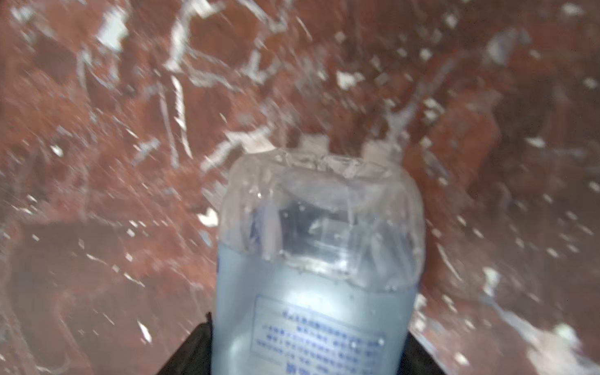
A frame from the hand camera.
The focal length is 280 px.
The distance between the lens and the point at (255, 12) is 11 centimeters.
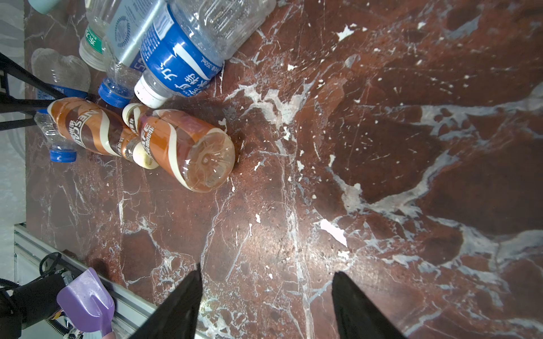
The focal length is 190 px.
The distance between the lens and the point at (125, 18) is 19 centimeters.
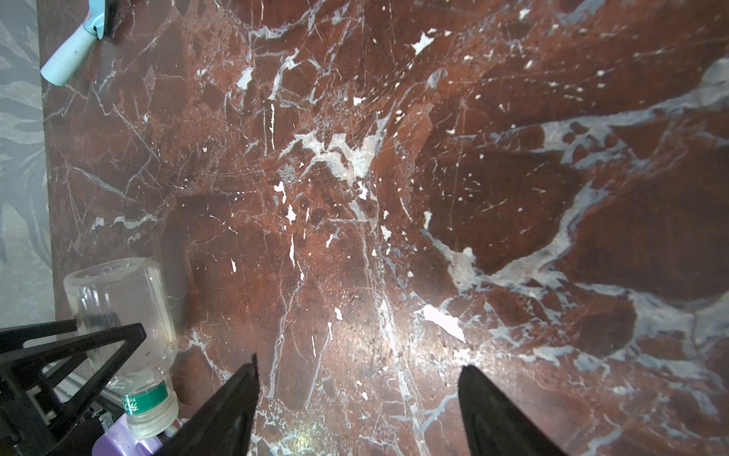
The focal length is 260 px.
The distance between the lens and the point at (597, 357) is 12 centimeters.
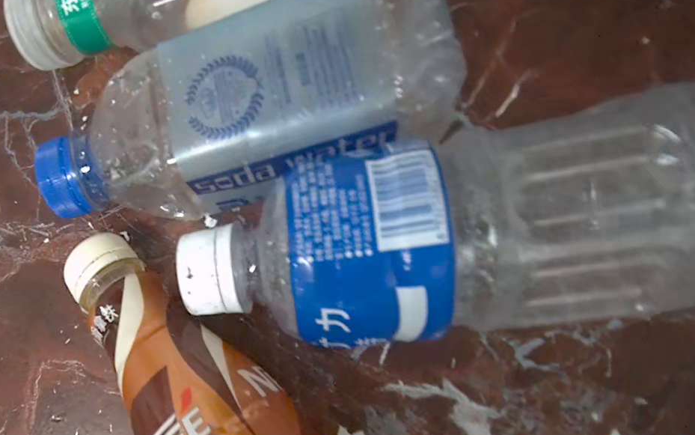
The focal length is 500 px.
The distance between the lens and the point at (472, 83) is 24 centimeters.
